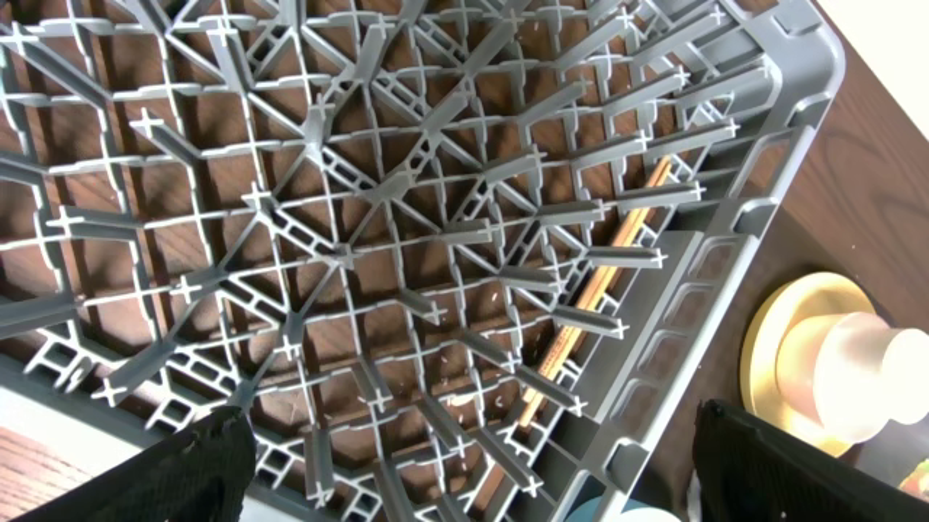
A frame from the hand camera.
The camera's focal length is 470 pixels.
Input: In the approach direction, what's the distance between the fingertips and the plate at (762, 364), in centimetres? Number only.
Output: 26.8
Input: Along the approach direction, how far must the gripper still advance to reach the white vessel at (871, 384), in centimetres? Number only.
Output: 22.1
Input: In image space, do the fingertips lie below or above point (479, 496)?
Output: above
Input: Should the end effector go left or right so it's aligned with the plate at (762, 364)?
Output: right
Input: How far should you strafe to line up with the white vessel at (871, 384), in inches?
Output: 12.7 right
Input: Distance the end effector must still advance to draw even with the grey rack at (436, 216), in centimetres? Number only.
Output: 23.8
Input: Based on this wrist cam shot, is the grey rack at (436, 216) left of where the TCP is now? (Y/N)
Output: Y
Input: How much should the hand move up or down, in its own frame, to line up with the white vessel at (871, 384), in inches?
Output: 7.1 down
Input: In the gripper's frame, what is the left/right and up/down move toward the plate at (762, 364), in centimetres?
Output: 26.7 right; 19.7 down
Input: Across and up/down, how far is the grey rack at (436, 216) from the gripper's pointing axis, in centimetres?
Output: 2.1 left; 4.4 down
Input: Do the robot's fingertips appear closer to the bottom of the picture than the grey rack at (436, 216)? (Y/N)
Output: Y
